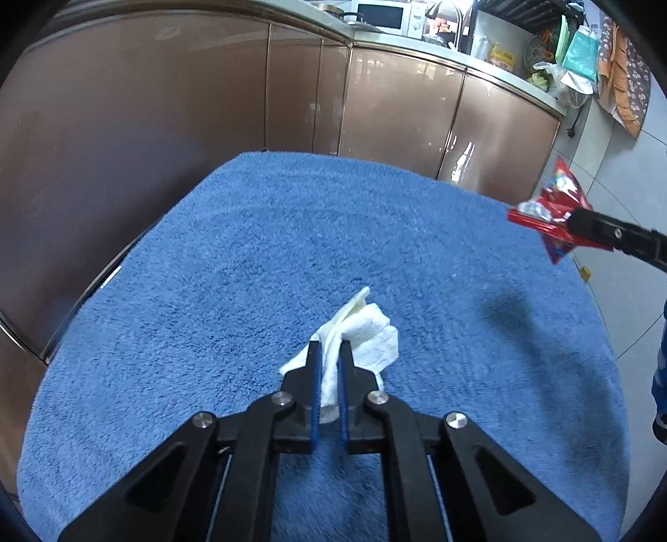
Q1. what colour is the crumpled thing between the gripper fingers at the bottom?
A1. white

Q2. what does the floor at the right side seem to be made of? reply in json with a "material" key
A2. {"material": "tile"}

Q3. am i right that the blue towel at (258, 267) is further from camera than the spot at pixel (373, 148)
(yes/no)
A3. no

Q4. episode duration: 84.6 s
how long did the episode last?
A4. 84.6 s

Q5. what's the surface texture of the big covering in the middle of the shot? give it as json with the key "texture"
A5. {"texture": "fuzzy and plush"}

